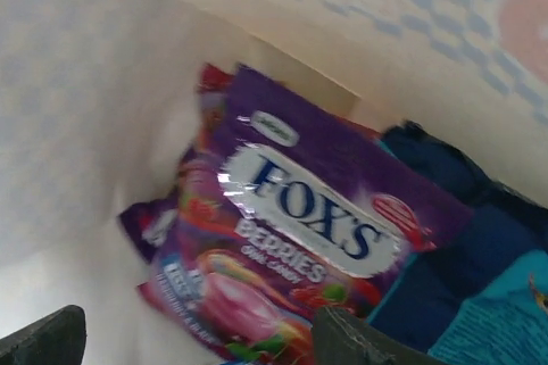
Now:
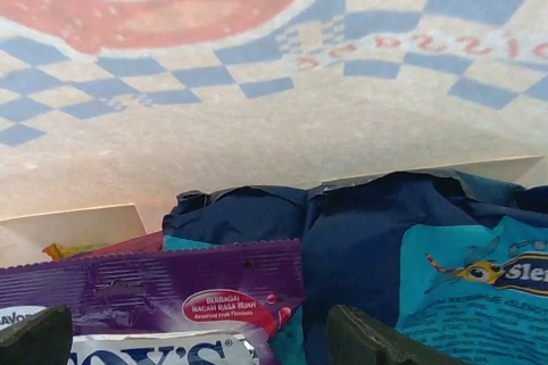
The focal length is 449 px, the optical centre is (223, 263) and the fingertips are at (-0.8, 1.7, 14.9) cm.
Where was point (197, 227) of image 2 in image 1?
[406, 151]
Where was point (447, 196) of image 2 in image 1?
out of view
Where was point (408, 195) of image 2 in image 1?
out of view
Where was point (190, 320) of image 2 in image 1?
[371, 207]
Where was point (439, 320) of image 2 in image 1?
[496, 313]
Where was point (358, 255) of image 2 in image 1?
[491, 242]
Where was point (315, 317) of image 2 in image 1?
[428, 258]
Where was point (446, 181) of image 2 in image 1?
out of view
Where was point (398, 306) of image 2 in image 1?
[484, 287]
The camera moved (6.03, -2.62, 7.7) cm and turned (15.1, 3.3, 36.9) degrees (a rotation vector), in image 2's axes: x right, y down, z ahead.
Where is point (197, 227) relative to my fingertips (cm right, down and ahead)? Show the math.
Same point in image 1: (406, 151)
Lens distortion: small
Corrected for the turn = (406, 151) rotated by (-15.1, -3.3, -36.9) degrees = (308, 192)
Disparity in x = 308 - 197 = 111 px
Pixels from centre = 308 - 223 = 85 px
Depth = (focal length * move right - pixels from centre * move ahead) / disparity = (449 * 6.03 - 85 * 7.7) / 111 = (2707.47 - 654.5) / 111 = 2052.97 / 111 = 18.5 cm
Right of the camera = (x - centre x) * depth / focal length = (197 - 223) * 18.5 / 449 = -1.1 cm
Down from the camera = (y - centre y) * depth / focal length = (227 - 263) * 18.5 / 449 = -1.5 cm
Offset = (right, down, depth) - fingertips = (-1.1, -1.5, 18.5) - (-0.8, 1.7, 14.9) = (-0.3, -3.2, 3.6) cm
Between the fingers? no
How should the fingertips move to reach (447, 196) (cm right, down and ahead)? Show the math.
Same point in image 1: out of view, so can't triangulate
Depth by eye ≈ 15.4 cm
Right of the camera = (x - centre x) * depth / focal length = (447 - 223) * 15.4 / 449 = 7.7 cm
Down from the camera = (y - centre y) * depth / focal length = (196 - 263) * 15.4 / 449 = -2.3 cm
Offset = (right, down, depth) - fingertips = (7.7, -2.3, 15.4) - (-0.8, 1.7, 14.9) = (8.5, -4.0, 0.5) cm
Between the fingers? no
